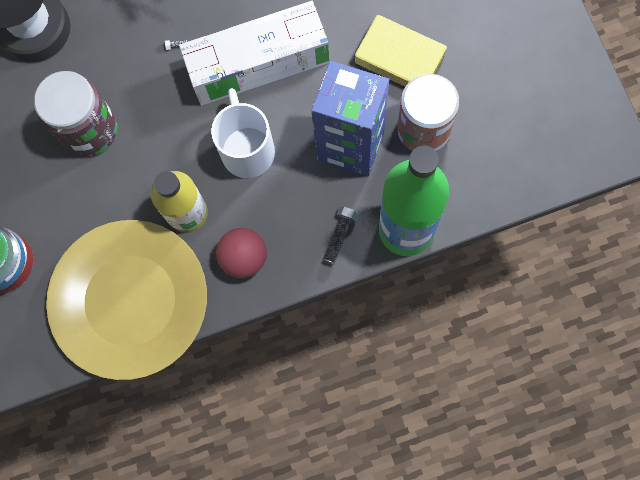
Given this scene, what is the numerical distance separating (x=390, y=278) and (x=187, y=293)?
0.803m

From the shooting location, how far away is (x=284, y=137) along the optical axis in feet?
4.119

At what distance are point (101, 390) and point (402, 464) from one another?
25.61 inches

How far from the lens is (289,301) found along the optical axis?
1.203 metres

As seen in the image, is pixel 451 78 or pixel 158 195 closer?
pixel 158 195

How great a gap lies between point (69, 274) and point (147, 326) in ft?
0.419

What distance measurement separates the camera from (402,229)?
107.5 centimetres

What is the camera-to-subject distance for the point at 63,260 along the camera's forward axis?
1206mm

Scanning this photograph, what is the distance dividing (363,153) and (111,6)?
1.500 ft

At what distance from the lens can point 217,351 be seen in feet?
6.260

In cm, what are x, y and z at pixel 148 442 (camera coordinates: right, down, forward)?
(-35.8, 42.2, 187.0)

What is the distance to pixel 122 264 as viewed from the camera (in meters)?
1.218

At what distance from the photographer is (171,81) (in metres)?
1.281

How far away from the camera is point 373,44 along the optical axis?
1.247 meters

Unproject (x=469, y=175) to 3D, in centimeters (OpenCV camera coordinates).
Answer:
(20.6, -8.9, 123.4)

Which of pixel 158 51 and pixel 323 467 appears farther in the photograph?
pixel 323 467

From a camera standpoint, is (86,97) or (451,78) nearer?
(86,97)
